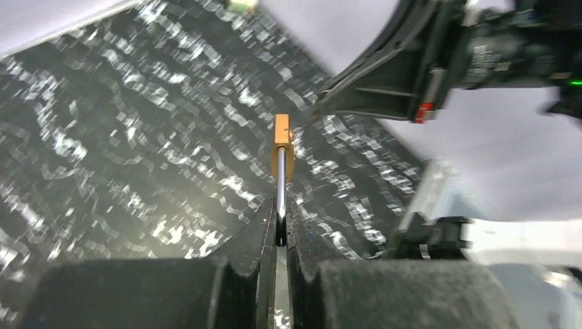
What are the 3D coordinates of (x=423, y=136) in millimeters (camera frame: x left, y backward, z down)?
(-348, -748, -77)

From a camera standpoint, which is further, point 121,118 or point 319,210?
point 319,210

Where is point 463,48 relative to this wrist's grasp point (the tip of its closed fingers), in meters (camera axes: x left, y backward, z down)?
(-0.133, -0.066, -0.105)

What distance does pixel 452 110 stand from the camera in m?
0.660

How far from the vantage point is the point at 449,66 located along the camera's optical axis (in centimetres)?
22.5

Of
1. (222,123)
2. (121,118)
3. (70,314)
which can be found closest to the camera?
(70,314)

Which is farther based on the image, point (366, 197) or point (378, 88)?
point (366, 197)

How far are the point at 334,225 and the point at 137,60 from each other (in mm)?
481

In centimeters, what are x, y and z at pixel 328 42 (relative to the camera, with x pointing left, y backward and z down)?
(-10.7, -74.1, -31.2)

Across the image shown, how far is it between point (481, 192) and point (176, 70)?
77.7 centimetres

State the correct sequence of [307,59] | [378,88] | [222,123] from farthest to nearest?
[307,59] → [222,123] → [378,88]

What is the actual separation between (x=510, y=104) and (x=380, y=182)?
296 mm

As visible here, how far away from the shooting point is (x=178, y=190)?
48.2 centimetres

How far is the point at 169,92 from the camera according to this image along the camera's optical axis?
0.544 meters

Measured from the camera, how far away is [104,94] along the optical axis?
0.494m

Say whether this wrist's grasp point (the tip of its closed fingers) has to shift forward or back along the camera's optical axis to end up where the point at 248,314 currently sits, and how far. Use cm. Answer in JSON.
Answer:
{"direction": "back", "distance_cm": 9.2}

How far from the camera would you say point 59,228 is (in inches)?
15.73

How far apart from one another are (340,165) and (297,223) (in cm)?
54.4

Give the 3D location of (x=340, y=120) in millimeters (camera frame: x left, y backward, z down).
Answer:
(-128, -690, -109)

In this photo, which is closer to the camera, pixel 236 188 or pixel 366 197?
pixel 236 188

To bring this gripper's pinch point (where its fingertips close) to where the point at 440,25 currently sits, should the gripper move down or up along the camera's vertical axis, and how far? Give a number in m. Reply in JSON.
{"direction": "up", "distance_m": 0.121}

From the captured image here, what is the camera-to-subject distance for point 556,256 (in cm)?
40.3

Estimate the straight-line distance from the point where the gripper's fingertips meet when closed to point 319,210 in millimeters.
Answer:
435

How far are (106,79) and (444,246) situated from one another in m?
0.654

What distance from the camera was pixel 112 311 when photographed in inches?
1.20

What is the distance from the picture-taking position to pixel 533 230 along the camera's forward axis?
43.8 cm

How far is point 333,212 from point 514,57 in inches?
16.06
